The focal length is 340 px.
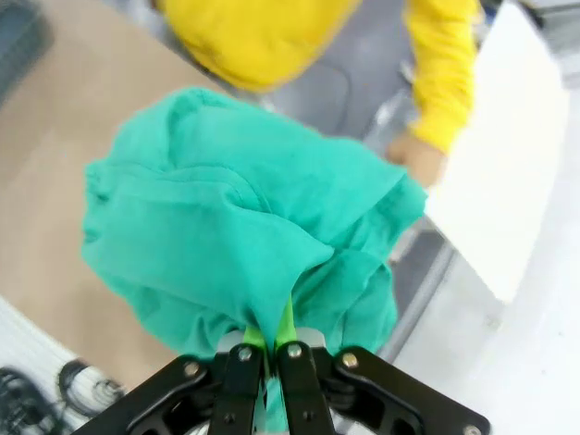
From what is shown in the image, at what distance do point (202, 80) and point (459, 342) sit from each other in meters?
1.612

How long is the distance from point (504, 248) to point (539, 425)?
0.748 metres

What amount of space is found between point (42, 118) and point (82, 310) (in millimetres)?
380

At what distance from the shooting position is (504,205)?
36.26 inches

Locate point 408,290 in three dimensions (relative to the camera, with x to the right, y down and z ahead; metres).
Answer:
(0.690, 0.420, 1.851)

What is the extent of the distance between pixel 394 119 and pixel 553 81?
90.1 centimetres

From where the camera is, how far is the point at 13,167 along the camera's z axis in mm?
486

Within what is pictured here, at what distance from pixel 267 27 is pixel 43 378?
94.6 centimetres

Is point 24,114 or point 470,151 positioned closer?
point 24,114

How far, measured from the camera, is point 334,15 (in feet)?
1.859

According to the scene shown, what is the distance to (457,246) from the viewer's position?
2.756 feet

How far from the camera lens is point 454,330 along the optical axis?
5.080 feet

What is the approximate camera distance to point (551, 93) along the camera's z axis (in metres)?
1.090

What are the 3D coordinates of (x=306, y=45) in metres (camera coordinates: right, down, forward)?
(0.035, -0.358, 0.642)

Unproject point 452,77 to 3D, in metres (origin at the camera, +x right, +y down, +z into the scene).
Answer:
(0.270, -0.235, 0.483)

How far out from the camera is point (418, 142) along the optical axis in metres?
0.513

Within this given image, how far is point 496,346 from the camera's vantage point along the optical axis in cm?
127.8

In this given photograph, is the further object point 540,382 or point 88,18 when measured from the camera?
point 540,382

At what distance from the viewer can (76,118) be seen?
53.2 centimetres

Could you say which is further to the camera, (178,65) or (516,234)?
(516,234)

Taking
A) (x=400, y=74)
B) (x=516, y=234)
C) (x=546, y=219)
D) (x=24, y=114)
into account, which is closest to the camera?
(x=24, y=114)

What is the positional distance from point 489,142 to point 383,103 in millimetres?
1006

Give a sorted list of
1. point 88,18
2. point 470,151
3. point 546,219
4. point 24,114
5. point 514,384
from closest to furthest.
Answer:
1. point 24,114
2. point 88,18
3. point 470,151
4. point 514,384
5. point 546,219
